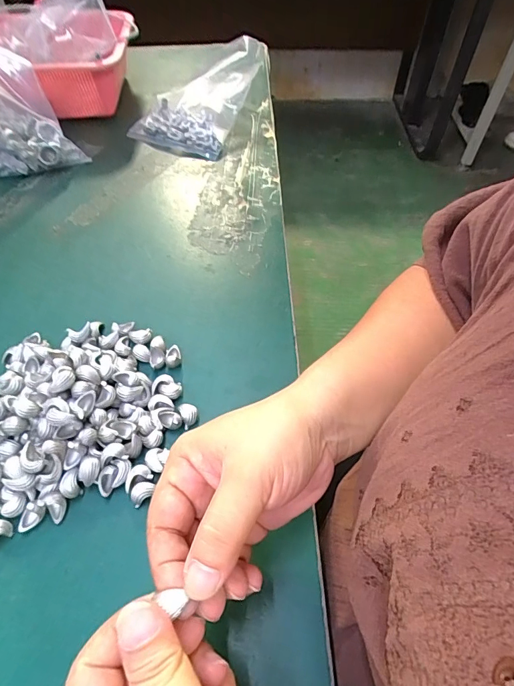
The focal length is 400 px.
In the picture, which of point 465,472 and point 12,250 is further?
point 12,250

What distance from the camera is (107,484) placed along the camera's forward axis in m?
0.271

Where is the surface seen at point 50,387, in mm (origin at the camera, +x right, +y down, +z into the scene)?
(-147, 32, 286)

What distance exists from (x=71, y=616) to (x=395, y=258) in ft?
4.756

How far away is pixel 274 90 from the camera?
1979mm

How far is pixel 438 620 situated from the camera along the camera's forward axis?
143mm

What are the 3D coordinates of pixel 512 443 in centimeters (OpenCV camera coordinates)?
(9.4, 3.7, 14.7)

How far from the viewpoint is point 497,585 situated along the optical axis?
136mm

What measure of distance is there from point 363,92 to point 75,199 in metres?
2.166

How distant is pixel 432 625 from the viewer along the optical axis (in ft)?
0.472

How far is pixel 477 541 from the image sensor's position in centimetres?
14.4

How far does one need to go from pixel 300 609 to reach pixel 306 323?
107.4cm

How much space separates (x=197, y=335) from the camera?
351mm

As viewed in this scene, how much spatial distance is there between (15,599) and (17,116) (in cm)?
51.3

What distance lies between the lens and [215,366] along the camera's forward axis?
13.12 inches

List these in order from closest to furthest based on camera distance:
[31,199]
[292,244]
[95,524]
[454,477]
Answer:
[454,477]
[95,524]
[31,199]
[292,244]

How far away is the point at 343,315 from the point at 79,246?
3.295 ft

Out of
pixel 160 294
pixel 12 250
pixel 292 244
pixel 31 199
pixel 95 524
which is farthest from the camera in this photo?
pixel 292 244

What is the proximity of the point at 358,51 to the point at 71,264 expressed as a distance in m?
1.966

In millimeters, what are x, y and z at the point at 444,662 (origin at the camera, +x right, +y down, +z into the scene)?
(63, 108, 136)

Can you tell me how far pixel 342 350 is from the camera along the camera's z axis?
25.4 centimetres

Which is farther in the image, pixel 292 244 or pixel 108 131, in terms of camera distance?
pixel 292 244

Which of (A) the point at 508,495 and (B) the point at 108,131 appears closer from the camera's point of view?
(A) the point at 508,495
